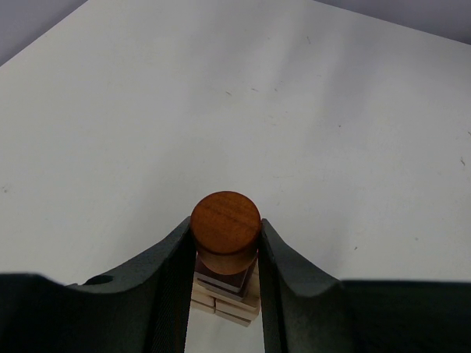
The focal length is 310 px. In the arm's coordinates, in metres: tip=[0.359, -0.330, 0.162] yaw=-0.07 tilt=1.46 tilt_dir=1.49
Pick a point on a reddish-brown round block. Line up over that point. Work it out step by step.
Reddish-brown round block: at (225, 224)
Where the gripper would land: (226, 225)
Offset right in the picture ≈ 0.000 m
Offset up in the picture ≈ -0.010 m
Picture right, in the arm's axes = (cos(yaw), sin(yaw)) = (cos(-0.07), sin(-0.07)) = (0.998, -0.070)
Picture up, in the arm's axes = (-sin(yaw), cos(yaw)) = (0.070, 0.998)
Move = offset right · picture right + offset up · picture up = 0.000 · (0.998, -0.070) + (-0.010) · (0.070, 0.998) = (-0.001, -0.010) m
Target = tip + move = (0.359, -0.330) + (-0.001, -0.010) = (0.358, -0.340) m
Distance to move = √((-0.001)² + (-0.010)²) = 0.010 m
Already lined up (within 0.02 m)? 0.010 < 0.02, so yes
